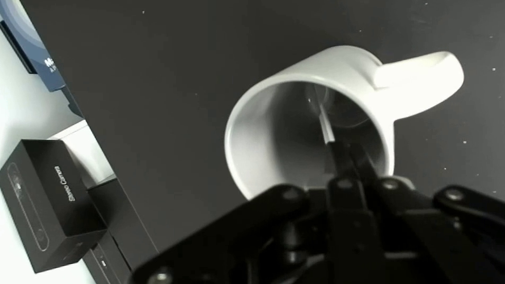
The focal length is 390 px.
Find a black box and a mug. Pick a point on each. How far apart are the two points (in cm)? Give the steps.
Black box: pixel (53, 211), depth ≈ 61.6 cm
Mug: pixel (274, 144), depth ≈ 25.0 cm
Offset across the image ≈ 37.4 cm
Depth offset = 61.6 - 25.0 = 36.6 cm
Distance = √(offset across the image² + depth offset²) = √(37.4² + 36.6²) = 52.3 cm
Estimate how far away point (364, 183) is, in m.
0.135
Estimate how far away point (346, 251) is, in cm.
8.8
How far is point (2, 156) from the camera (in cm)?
71.3
